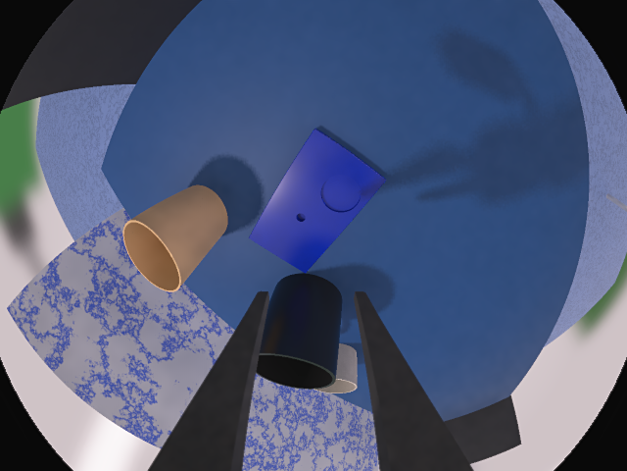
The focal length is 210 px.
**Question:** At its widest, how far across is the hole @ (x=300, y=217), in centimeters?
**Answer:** about 0.9 cm

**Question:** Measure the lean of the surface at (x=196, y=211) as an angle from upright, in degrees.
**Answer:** about 2 deg

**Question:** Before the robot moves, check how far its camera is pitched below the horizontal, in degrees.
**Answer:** about 59 deg

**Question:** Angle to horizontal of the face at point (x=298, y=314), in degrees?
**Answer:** about 90 deg

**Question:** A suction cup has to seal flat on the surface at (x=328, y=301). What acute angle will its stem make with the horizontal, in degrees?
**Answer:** about 0 deg

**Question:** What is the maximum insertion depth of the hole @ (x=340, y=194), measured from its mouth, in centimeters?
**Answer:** about 0.3 cm

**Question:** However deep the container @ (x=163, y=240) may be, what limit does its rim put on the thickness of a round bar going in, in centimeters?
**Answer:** about 7.1 cm

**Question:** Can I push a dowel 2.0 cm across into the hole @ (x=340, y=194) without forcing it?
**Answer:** yes

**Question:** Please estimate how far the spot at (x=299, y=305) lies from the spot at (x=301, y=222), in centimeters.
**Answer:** about 8.0 cm

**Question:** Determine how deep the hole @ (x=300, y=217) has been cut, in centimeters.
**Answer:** about 0.5 cm

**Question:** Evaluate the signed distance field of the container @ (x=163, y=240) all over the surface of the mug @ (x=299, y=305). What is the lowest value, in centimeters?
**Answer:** about 8.4 cm

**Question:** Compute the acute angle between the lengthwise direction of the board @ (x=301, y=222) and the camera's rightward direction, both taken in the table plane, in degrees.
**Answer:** about 57 deg

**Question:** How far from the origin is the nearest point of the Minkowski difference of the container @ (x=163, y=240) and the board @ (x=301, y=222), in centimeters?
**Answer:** about 3.0 cm

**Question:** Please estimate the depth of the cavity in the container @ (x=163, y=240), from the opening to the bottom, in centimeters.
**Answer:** about 8.8 cm

